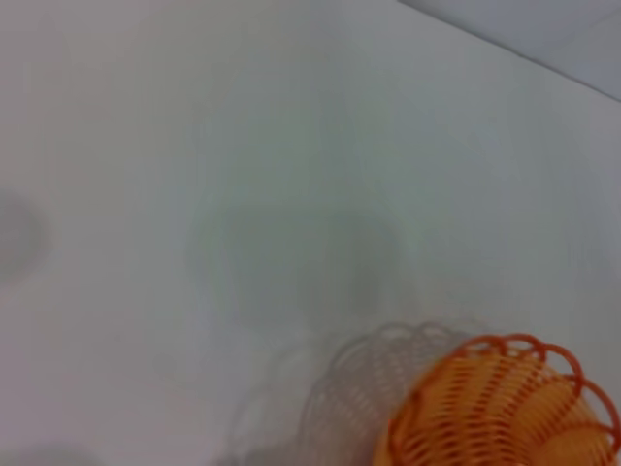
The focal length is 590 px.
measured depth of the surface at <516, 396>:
11.0in
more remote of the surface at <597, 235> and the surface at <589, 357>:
the surface at <597, 235>
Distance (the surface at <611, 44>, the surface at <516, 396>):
13.5in
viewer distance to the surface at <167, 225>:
8.7in
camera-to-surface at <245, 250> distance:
9.4in
